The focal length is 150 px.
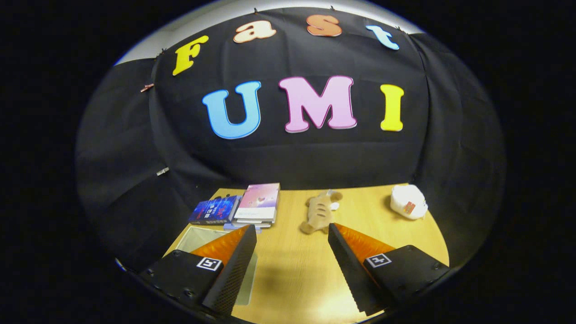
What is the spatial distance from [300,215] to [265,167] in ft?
1.23

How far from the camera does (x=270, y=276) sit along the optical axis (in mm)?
338

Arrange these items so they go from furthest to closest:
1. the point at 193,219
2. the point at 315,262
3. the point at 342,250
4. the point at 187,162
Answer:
the point at 187,162
the point at 193,219
the point at 315,262
the point at 342,250

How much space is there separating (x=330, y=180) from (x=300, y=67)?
2.383ft

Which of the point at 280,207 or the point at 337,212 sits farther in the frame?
the point at 280,207

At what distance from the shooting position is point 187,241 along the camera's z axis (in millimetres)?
329

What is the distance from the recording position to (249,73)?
631 millimetres

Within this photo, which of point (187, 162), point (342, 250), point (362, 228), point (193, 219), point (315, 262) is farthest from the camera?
point (187, 162)

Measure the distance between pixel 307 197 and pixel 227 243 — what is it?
0.68 metres

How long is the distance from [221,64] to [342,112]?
2.463 feet

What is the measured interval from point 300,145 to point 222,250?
71.0 centimetres

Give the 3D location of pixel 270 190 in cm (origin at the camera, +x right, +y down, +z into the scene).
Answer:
(-8.4, 15.2, 69.1)

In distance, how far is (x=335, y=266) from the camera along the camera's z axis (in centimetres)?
34.5

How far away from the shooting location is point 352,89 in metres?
0.61

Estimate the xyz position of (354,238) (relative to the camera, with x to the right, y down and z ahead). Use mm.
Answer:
(56, 74, 101)

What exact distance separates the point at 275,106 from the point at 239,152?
1.167ft

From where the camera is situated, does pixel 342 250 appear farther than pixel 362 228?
No

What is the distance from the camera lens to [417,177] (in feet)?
2.39

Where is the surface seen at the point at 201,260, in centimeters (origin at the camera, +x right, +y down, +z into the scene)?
(-5.6, 7.0, 6.1)

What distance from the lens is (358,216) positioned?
54.8 cm

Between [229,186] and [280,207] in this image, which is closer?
[280,207]

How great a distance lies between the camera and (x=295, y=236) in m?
0.51

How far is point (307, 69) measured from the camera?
23.48 inches
